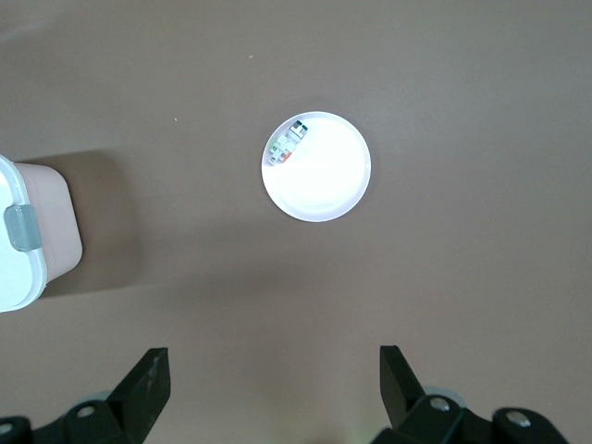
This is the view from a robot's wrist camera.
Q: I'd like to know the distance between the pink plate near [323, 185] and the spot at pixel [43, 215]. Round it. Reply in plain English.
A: Around 45 centimetres, point to point.
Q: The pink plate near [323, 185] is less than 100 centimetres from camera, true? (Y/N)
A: Y
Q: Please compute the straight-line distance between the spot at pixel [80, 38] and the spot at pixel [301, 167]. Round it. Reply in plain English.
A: Straight line: 44 centimetres.
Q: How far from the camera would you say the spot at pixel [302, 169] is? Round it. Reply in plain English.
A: 62 centimetres, roughly.
